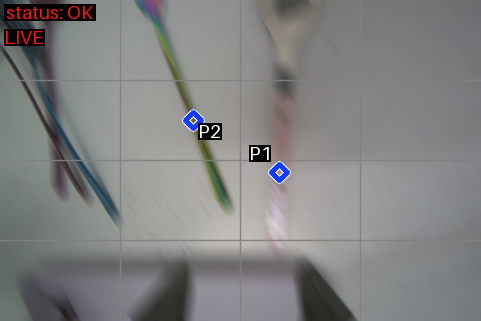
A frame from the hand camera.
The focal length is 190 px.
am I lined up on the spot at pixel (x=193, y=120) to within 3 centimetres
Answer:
nope
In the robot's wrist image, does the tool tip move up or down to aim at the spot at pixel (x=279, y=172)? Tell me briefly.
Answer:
Needs to go up.
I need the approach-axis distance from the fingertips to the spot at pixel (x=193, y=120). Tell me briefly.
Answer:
Close to 9.3 centimetres.
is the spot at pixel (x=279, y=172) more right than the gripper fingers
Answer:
yep
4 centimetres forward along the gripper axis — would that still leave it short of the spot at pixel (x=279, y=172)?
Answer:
yep
